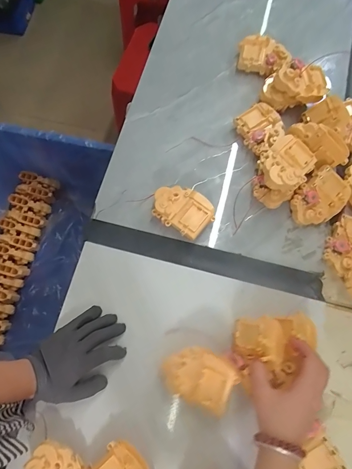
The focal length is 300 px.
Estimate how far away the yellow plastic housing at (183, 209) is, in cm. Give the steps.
Edges: (154, 192), (209, 223)
Physical size ≈ 10.5 cm
Size in the image = sqrt((209 - 154)^2 + (223 - 192)^2) = 63 px
Distance from the camera = focal length * physical size / size in the image = 300 * 10.5 / 63 = 50.0 cm
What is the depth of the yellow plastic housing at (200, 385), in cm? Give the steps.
Edges: (164, 359), (230, 392)
Physical size ≈ 10.4 cm
Size in the image = sqrt((230 - 164)^2 + (392 - 359)^2) = 74 px
Distance from the camera = focal length * physical size / size in the image = 300 * 10.4 / 74 = 42.2 cm
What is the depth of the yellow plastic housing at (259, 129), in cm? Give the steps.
Edges: (243, 141), (280, 115)
Physical size ≈ 8.2 cm
Size in the image = sqrt((280 - 243)^2 + (141 - 115)^2) = 45 px
Distance from the camera = focal length * physical size / size in the image = 300 * 8.2 / 45 = 54.7 cm
